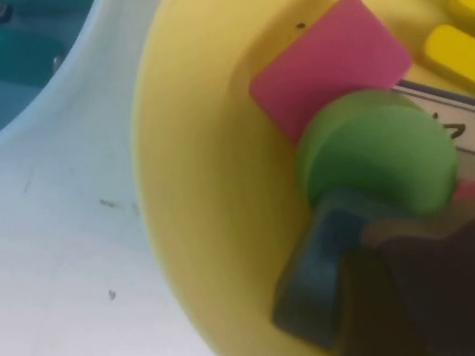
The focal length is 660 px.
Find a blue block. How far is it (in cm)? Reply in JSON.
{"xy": [322, 262], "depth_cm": 13.2}
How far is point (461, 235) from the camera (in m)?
0.12
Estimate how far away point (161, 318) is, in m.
0.17
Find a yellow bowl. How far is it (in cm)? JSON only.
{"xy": [202, 229], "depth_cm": 15.0}
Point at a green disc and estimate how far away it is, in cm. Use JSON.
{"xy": [377, 153], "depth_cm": 14.1}
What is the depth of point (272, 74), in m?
0.15
